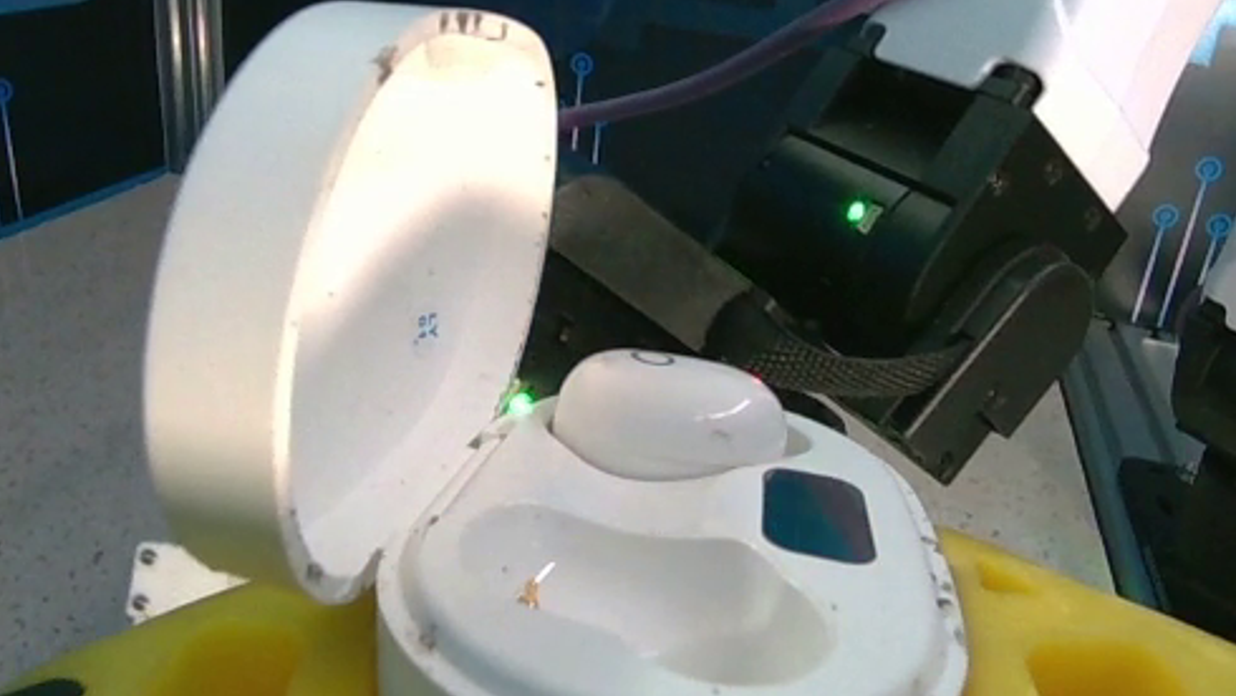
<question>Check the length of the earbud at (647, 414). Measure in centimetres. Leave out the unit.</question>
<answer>1.9</answer>
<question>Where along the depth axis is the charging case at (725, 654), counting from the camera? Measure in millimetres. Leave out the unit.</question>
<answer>58</answer>
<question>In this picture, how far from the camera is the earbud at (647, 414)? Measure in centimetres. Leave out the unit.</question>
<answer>7.7</answer>
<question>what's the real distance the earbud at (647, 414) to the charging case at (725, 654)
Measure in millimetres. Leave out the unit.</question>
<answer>22</answer>
